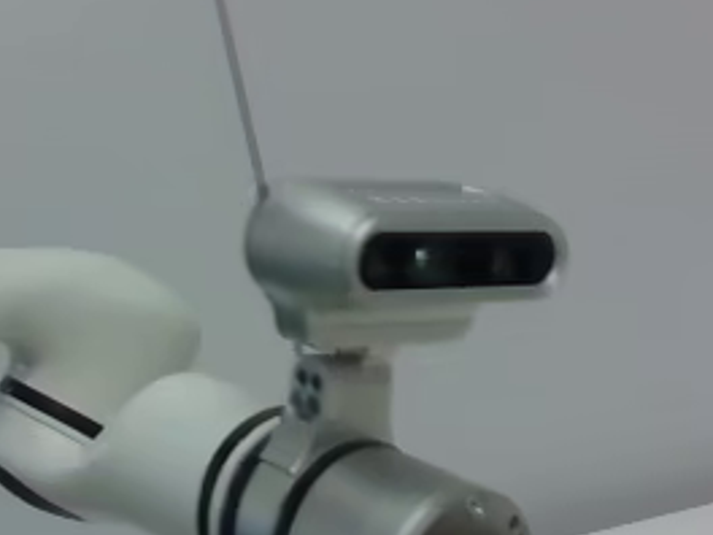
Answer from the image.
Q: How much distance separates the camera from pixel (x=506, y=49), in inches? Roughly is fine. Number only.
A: 33
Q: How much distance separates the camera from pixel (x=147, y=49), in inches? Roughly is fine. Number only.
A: 32
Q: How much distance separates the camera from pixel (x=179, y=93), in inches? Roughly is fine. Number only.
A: 32
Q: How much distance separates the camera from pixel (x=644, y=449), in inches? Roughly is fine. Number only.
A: 35
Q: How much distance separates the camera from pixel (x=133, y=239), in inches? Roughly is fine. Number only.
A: 33
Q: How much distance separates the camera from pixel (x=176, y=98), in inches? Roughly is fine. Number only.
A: 32
